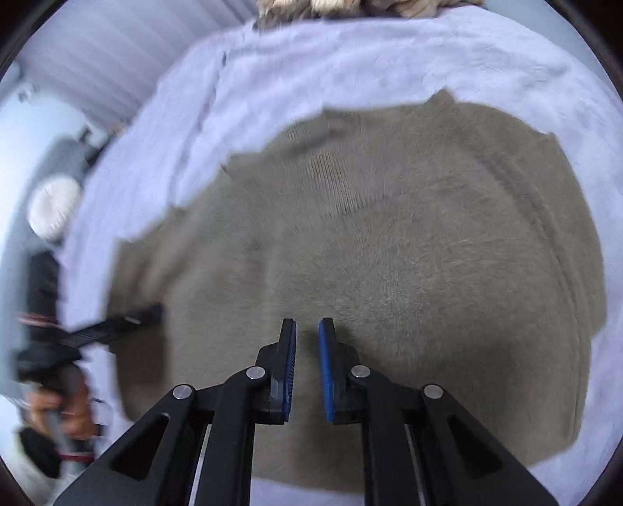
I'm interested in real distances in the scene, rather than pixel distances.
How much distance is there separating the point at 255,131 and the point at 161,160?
26.1 centimetres

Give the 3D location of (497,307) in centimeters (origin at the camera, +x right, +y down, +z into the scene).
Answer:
(11.0, 2.4, 10.3)

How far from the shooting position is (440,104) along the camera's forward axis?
14.3 centimetres

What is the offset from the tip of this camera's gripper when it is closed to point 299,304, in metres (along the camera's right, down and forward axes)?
(-0.005, -0.010, 0.026)

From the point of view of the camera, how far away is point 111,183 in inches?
20.24

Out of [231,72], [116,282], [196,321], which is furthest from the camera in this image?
[231,72]

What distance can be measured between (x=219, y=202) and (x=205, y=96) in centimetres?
37.4

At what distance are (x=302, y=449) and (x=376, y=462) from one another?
0.110 meters

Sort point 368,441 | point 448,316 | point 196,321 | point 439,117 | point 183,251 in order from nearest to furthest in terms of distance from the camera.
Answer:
point 368,441 < point 448,316 < point 439,117 < point 196,321 < point 183,251

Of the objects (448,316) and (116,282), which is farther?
(116,282)

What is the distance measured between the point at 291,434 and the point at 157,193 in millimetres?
384

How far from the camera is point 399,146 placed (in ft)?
0.511

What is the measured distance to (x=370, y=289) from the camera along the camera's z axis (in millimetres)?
139

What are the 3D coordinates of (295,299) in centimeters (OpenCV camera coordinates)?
(-0.7, 2.3, 15.7)

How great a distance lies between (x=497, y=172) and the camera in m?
0.117

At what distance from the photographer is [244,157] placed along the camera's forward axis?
0.751ft

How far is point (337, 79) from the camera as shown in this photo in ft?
0.648

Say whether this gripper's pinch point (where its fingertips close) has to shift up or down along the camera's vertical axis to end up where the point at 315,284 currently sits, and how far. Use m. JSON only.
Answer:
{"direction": "up", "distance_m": 0.024}

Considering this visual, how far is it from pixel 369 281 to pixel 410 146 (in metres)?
0.108

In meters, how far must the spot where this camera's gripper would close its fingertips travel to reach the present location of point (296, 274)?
0.046

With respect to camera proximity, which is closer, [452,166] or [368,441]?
[368,441]

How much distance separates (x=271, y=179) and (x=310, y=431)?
0.196 m

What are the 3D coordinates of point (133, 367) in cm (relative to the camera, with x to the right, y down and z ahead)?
(-21.4, 12.7, 22.1)

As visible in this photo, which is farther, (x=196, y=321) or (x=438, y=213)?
(x=196, y=321)

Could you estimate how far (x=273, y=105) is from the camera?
0.231 meters

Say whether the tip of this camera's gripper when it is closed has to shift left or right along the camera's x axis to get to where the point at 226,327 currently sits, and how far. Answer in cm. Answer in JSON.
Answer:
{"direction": "left", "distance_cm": 6.2}

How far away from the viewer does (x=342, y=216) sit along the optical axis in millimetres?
161
